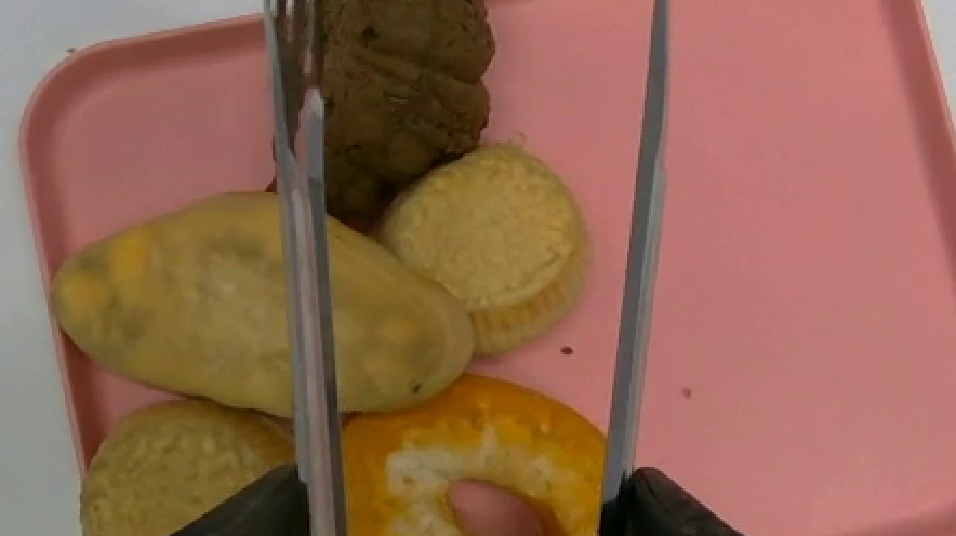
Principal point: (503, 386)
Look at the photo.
Question: What are the components, in mm, of the vector that starts at the fingertips and ends at the long roll? Use camera axes x forward, y left, z up.
Answer: [84, 70, 40]

Question: What are the components, in mm, of the vector that starts at the fingertips and ends at the brown croissant? Use camera axes x forward, y left, z up.
Answer: [77, 22, 109]

